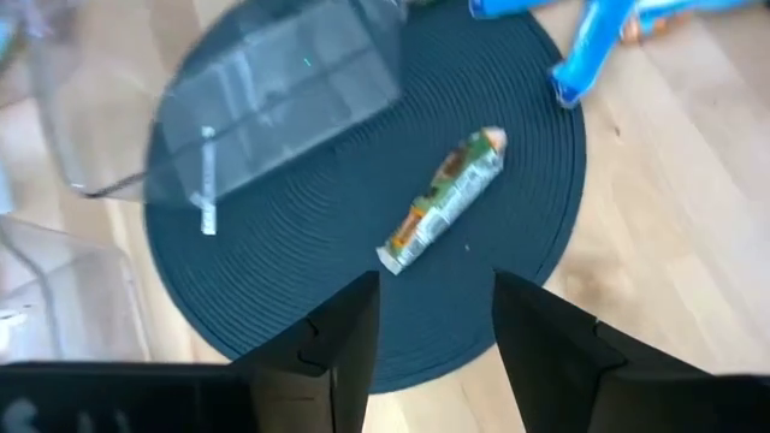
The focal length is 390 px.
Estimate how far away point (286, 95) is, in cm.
34.7
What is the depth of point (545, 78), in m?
0.309
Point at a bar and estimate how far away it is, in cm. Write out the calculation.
Pixel: (444, 201)
Edges: (380, 261), (504, 133)
Size in the image = √((504 − 380)² + (261 − 133)²) = 178 px
Actual size ≈ 13.0 cm
Depth = focal length × actual size / size in the image = 390 × 13.0 / 178 = 28.5 cm
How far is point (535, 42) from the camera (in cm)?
31.7
